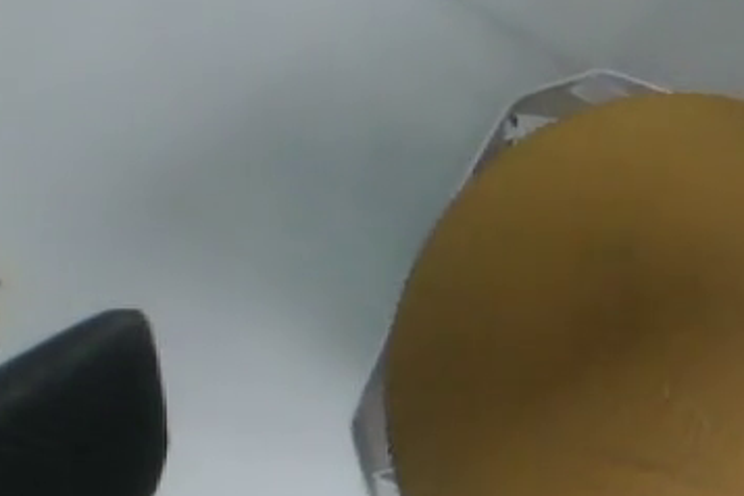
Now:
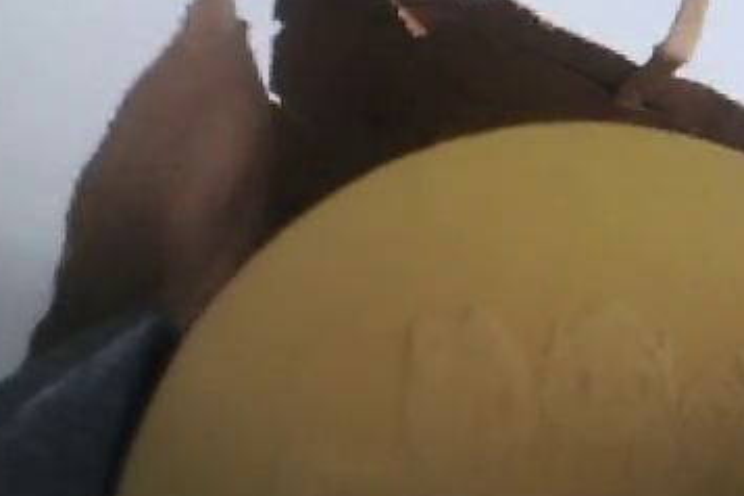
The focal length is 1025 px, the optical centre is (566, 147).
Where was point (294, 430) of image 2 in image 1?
moved
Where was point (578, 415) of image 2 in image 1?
moved
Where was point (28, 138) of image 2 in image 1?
out of view
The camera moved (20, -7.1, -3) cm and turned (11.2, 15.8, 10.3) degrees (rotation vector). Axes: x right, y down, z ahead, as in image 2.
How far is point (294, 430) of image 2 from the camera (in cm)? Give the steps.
Match in image 1: it moved, so can't triangulate
Estimated depth ≈ 8.2 cm
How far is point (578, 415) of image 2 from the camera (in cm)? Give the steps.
Match in image 1: it moved, so can't triangulate
Estimated depth ≈ 8.4 cm
